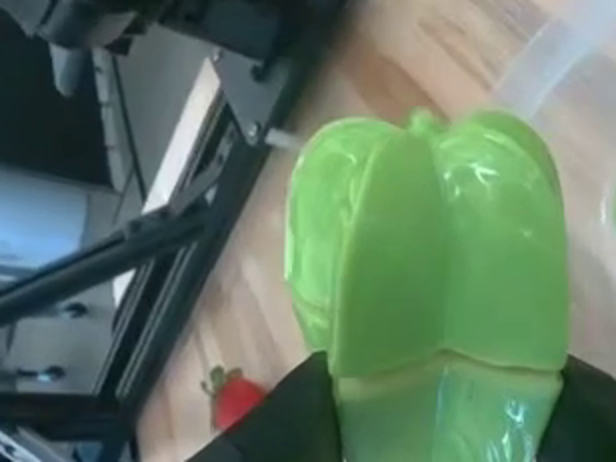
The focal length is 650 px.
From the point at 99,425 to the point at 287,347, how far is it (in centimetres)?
26.2

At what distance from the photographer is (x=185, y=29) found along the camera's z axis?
14.76 inches

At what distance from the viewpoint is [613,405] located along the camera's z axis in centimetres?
7.6

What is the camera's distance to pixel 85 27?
0.334 metres

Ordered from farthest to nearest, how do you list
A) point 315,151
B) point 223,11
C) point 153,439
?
1. point 153,439
2. point 223,11
3. point 315,151

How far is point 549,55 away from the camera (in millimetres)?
243

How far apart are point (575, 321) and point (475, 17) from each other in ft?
0.479

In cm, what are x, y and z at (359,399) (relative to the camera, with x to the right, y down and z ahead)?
(0.7, 2.3, 8.8)

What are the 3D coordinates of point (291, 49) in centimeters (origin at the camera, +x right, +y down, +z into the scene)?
(-0.9, -10.6, 38.5)

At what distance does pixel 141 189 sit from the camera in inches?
137.63

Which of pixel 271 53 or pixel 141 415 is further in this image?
pixel 141 415

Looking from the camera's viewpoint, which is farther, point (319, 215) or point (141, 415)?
point (141, 415)

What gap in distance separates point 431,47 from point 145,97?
3.551 m

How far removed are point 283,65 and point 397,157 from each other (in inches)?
12.60

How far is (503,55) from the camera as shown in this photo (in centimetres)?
26.5

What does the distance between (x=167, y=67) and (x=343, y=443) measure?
3556mm

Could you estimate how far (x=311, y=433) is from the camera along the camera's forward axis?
7.4 cm

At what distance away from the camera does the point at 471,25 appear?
0.286 m

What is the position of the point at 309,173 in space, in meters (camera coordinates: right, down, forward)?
(0.000, -0.009, 0.101)

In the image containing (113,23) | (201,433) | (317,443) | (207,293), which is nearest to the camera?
(317,443)

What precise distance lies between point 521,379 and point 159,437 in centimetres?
48.0

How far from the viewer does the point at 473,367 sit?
0.280 ft
